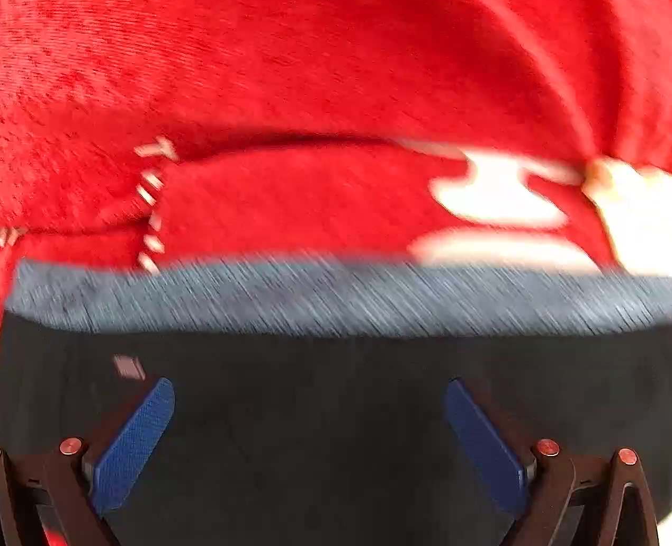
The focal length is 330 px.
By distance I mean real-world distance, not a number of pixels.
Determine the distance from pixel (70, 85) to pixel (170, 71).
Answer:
0.075 m.
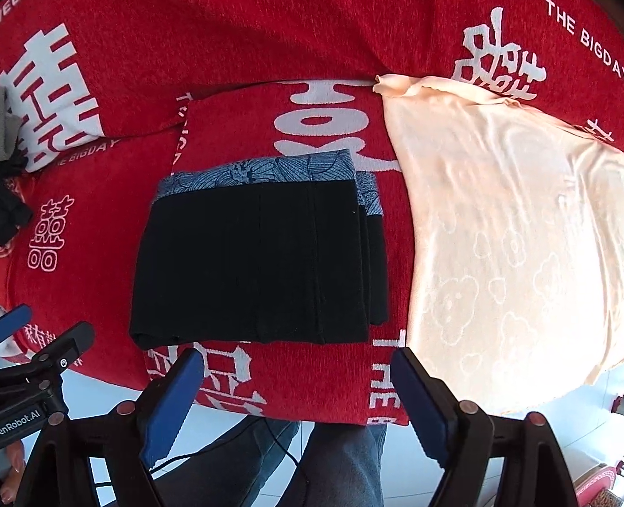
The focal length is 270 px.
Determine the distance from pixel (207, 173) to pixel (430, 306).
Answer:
0.286 m.
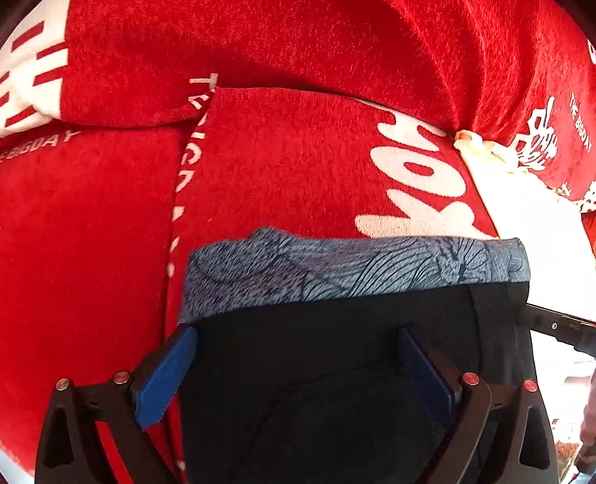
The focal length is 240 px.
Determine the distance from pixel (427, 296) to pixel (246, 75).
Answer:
0.264 m.
